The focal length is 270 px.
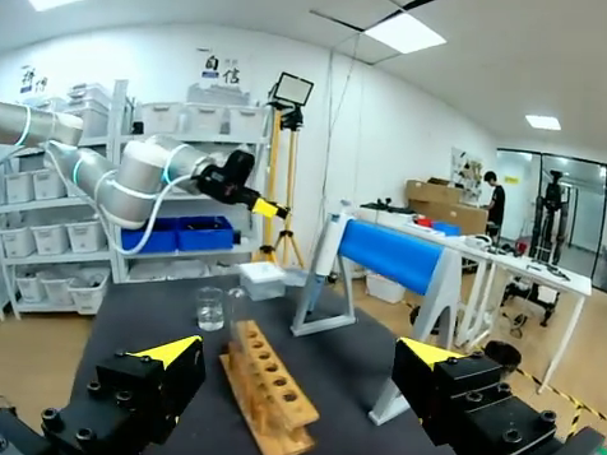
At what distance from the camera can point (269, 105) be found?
180.0 centimetres

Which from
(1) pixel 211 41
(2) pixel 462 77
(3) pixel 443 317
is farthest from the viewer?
(2) pixel 462 77

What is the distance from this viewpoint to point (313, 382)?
16.37 inches

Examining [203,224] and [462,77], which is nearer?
[203,224]

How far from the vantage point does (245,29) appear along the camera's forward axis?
7.076ft

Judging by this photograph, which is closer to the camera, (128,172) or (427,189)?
(128,172)

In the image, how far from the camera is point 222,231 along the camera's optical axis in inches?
74.03

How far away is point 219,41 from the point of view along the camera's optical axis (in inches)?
81.95

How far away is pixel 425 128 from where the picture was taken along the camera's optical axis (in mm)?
3479

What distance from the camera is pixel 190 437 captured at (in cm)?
26.6

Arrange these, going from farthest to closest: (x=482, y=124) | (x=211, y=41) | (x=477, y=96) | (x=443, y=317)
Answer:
(x=482, y=124) > (x=477, y=96) > (x=211, y=41) > (x=443, y=317)

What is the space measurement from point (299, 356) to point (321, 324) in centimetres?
12.1

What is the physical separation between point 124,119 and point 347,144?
2.298m

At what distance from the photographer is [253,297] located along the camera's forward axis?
0.724 meters

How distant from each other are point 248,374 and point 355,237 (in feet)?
0.948

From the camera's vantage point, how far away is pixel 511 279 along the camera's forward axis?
2.478 m

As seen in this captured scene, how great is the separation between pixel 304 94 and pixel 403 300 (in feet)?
6.803

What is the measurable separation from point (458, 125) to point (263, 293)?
181.24 inches

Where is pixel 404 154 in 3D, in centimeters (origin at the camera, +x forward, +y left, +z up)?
(337.5, -136.3, 99.8)

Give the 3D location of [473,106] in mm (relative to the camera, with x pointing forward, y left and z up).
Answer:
(3432, -2761, 2034)

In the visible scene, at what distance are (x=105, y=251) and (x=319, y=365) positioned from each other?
1.865m

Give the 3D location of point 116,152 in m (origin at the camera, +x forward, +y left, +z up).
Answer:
(1.484, 1.283, 0.546)

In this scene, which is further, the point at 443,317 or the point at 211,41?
the point at 211,41
